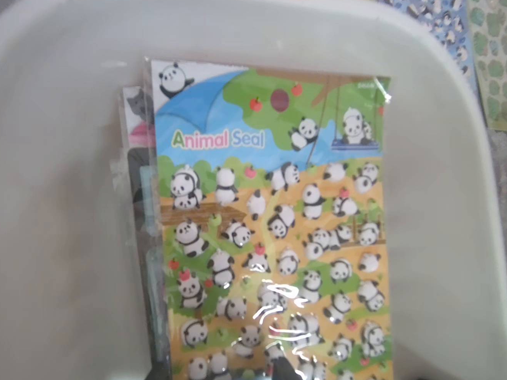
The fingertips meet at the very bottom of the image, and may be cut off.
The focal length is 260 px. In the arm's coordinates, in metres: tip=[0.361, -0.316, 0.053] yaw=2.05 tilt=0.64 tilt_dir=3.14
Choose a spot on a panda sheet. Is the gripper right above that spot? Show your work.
Panda sheet: at (270, 144)
Going straight down, the gripper lands at: (222, 368)
Error right in the image ~ 0.013 m
Error up in the image ~ 0.075 m
Image right, in the arm's axes = (cos(yaw), sin(yaw)) = (cos(2.05), sin(2.05)) = (-0.461, 0.887)
Image up, in the arm's axes = (-sin(yaw), cos(yaw)) = (-0.887, -0.461)
Move = error right * image right + error up * image up = 0.013 * (-0.461, 0.887) + 0.075 * (-0.887, -0.461) = (-0.073, -0.023) m
Goal = tip + move = (0.361, -0.316) + (-0.073, -0.023) = (0.288, -0.339) m
Length of the move = sqrt((-0.073)**2 + (-0.023)**2) = 0.077 m
Lined up (within 0.02 m)? 0.077 >= 0.02, so no
